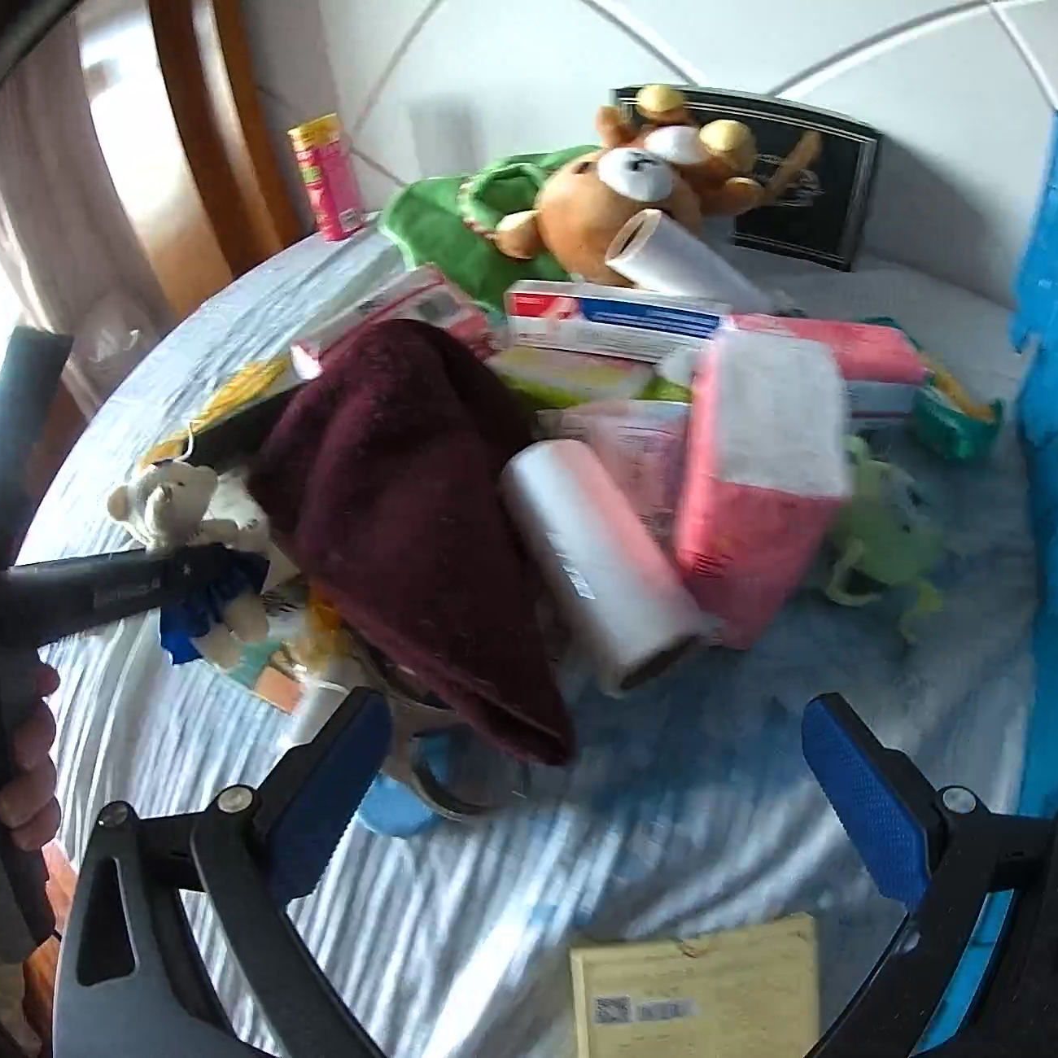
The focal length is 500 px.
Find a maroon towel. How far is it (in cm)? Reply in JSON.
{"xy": [421, 505], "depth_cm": 18.1}
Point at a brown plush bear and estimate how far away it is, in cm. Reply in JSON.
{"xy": [633, 194], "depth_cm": 25.7}
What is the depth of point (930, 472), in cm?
28.1
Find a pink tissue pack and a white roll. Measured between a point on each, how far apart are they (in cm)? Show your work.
Pink tissue pack: at (754, 505), depth ~ 14.1 cm
White roll: at (600, 554), depth ~ 17.5 cm
Gap in the image plane ~ 4.7 cm
Depth gap = 17.5 - 14.1 = 3.4 cm
Straight-line distance = sqrt(gap in the image plane**2 + depth gap**2) = sqrt(4.7**2 + 3.4**2) = 5.8 cm
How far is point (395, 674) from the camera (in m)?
0.189
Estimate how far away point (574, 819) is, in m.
0.190
